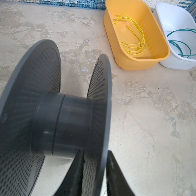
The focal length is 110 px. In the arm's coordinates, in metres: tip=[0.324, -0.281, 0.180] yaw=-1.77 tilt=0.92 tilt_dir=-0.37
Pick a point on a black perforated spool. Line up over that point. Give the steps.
Black perforated spool: at (63, 122)
Where the gripper would land: (94, 158)
Offset right in the picture ≈ -0.029 m
Offset up in the picture ≈ 0.030 m
Picture right, in the arm's axes = (cos(yaw), sin(yaw)) = (cos(-1.77), sin(-1.77)) = (-0.198, -0.980)
Picture up, in the arm's axes = (-sin(yaw), cos(yaw)) = (0.980, -0.198)
Move = offset right × picture right + offset up × picture up = -0.029 × (-0.198, -0.980) + 0.030 × (0.980, -0.198) = (0.035, 0.022) m
Goal = tip + move = (0.324, -0.281) + (0.035, 0.022) = (0.359, -0.259) m
Length of the move = √(0.035² + 0.022²) = 0.041 m
Lined up before moving (within 0.02 m)? 0.041 ≥ 0.02, so no
